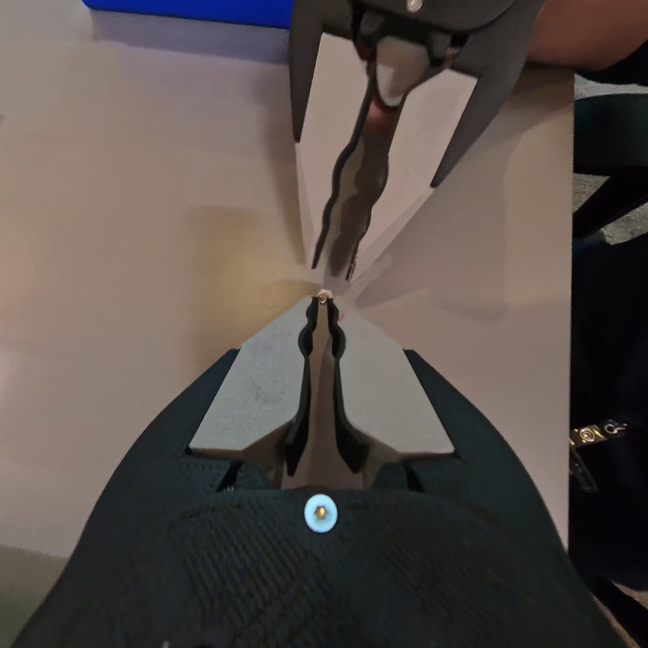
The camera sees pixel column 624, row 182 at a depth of 33.7 cm.
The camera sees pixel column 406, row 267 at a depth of 19.1 cm.
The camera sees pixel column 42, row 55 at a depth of 24.2 cm.
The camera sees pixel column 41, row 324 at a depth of 19.2 cm.
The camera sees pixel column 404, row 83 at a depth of 13.1 cm.
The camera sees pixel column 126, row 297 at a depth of 19.4 cm.
